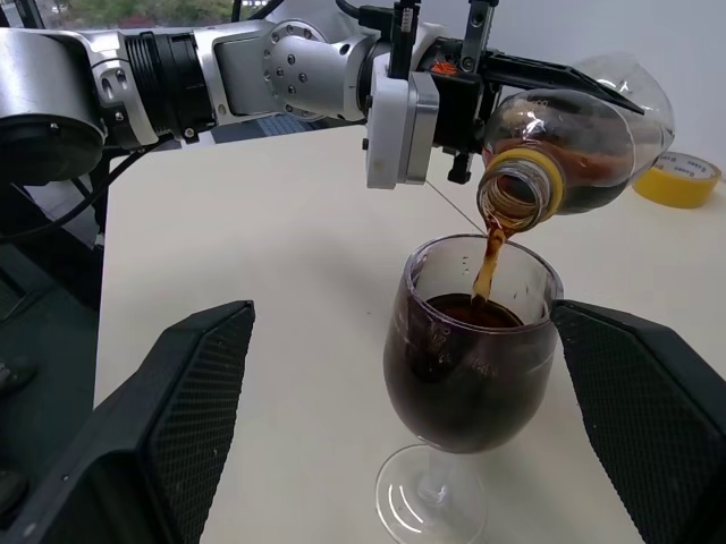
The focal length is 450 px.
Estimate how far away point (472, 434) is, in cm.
17.9
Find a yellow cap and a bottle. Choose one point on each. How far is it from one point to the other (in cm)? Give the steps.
Yellow cap: at (682, 180), depth ≈ 52.4 cm
Bottle: at (563, 150), depth ≈ 15.4 cm
Difference across the image ≈ 32.4 cm
Depth difference = 52.4 − 15.4 = 37.0 cm
Straight-line distance = √(difference across the image² + depth difference²) = √(32.4² + 37.0²) = 49.2 cm
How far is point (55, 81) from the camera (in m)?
0.22
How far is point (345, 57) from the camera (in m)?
0.23
